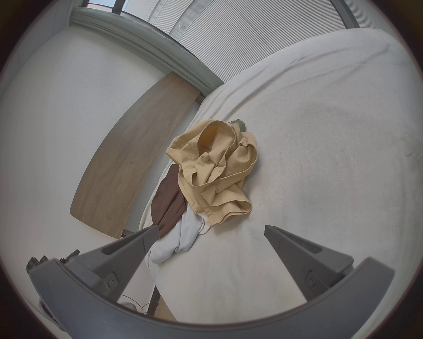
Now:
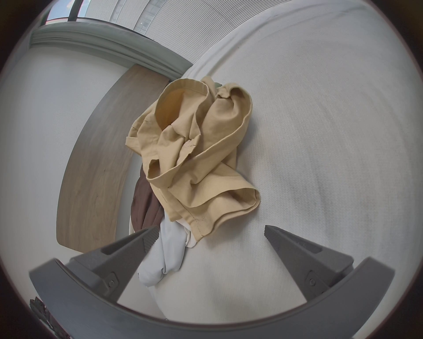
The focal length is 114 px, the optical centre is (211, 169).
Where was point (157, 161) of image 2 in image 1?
[195, 174]
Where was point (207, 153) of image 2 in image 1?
[227, 178]
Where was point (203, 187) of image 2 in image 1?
[221, 196]
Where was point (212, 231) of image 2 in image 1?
[221, 221]
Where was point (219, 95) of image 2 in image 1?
[241, 143]
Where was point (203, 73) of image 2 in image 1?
[232, 100]
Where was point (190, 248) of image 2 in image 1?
[201, 235]
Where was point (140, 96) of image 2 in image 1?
[172, 103]
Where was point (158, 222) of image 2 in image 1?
[181, 213]
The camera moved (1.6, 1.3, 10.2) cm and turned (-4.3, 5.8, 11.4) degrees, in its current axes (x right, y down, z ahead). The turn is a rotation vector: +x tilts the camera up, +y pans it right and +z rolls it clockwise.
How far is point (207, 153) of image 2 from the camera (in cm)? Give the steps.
Match in image 1: (227, 178)
Lens distortion: small
With the camera's turn undone = (227, 178) rotated by (4.3, -5.8, -11.4) degrees = (216, 167)
Disparity in y = 167 - 153 = 14 px
Pixels from centre = 167 - 169 = -2 px
Depth = (focal length * move down - pixels from centre * move ahead) / disparity = (114 * 1.3 - (-2) * 10.2) / 14 = (148.2 - (-20.4)) / 14 = 168.6 / 14 = 12.0 cm
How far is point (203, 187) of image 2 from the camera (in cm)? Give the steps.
Match in image 1: (221, 196)
Lens distortion: small
With the camera's turn undone = (221, 196) rotated by (4.3, -5.8, -11.4) degrees = (214, 186)
Disparity in x = 214 - 203 = 11 px
Pixels from centre = 214 - 211 = 3 px
Depth = (focal length * move right - pixels from centre * move ahead) / disparity = (114 * 1.6 - 3 * 10.2) / 11 = (182.4 - 30.6) / 11 = 151.8 / 11 = 13.8 cm
